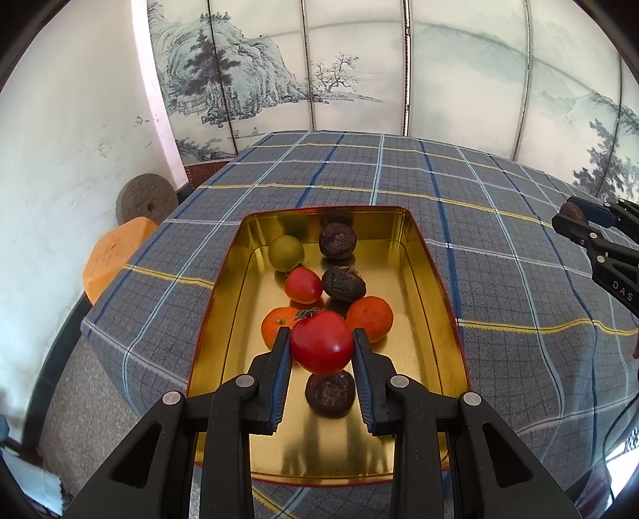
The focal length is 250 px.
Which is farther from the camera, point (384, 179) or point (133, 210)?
point (133, 210)

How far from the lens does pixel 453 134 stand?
2.514 feet

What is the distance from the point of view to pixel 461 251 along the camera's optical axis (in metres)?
0.263

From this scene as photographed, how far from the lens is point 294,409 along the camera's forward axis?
0.164 metres

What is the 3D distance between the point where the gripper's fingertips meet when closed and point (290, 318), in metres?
0.057

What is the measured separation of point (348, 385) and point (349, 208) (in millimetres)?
171

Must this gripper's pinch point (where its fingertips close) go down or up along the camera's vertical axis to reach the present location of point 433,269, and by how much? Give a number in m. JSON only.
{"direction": "up", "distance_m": 0.036}

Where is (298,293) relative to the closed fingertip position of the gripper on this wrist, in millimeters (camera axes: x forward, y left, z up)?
(83, 19, 14)

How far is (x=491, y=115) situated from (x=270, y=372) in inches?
43.00

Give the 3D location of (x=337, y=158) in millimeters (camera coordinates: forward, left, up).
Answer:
(465, -34, 228)

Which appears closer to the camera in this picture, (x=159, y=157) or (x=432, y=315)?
(x=432, y=315)

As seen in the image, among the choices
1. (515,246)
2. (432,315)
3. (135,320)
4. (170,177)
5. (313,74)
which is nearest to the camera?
(432,315)

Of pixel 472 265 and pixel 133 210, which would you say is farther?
pixel 133 210

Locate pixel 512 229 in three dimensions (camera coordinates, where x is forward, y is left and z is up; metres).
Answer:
(0.287, -0.293, 0.062)

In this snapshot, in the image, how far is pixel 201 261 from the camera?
282 mm

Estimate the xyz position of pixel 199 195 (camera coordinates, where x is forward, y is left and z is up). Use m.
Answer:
(0.409, 0.229, 0.143)

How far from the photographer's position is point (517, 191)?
1.225ft

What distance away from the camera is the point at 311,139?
22.59 inches

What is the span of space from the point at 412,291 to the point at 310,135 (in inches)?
21.81

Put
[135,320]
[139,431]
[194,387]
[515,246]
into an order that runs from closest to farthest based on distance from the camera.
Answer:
[139,431] → [194,387] → [135,320] → [515,246]

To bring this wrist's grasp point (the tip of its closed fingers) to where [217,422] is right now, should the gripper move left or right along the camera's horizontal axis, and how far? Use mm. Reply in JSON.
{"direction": "left", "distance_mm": 28}

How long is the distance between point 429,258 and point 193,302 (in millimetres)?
237

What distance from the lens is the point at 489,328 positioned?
19.0cm

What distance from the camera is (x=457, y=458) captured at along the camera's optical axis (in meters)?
0.047

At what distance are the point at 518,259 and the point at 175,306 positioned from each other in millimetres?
424

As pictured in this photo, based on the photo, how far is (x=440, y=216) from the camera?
1.025ft

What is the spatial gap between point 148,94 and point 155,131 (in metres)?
0.292
